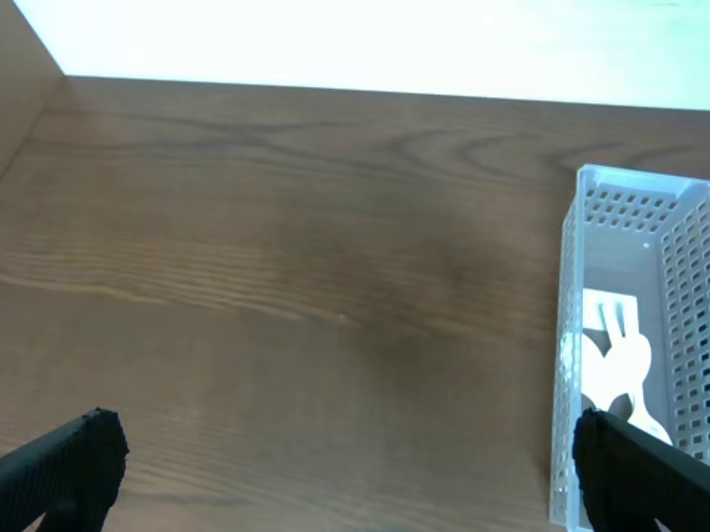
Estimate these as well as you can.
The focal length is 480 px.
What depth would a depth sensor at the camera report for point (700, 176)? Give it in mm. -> 581 mm
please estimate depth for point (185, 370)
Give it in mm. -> 495 mm
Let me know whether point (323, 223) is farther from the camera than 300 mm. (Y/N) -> Y
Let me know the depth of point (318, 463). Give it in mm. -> 446 mm
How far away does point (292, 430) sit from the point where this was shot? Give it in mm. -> 461 mm
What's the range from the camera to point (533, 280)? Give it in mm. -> 526 mm
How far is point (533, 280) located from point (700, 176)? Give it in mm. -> 258 mm
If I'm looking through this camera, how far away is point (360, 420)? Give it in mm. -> 463 mm
